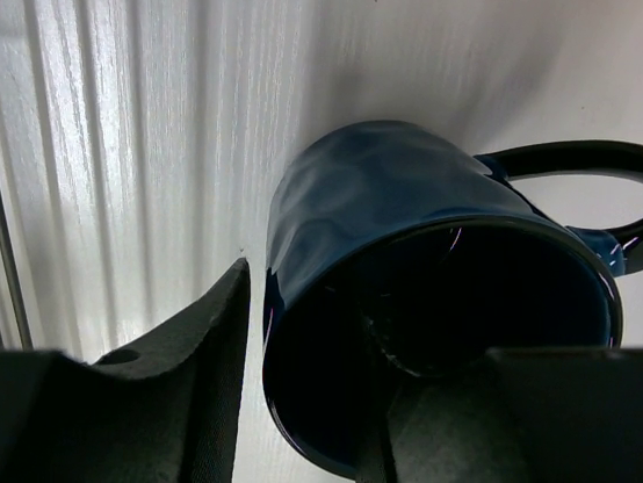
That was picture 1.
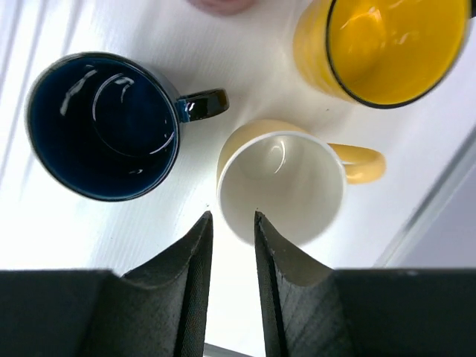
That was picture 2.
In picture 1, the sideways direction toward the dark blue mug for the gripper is right.
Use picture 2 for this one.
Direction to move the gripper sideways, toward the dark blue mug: left.
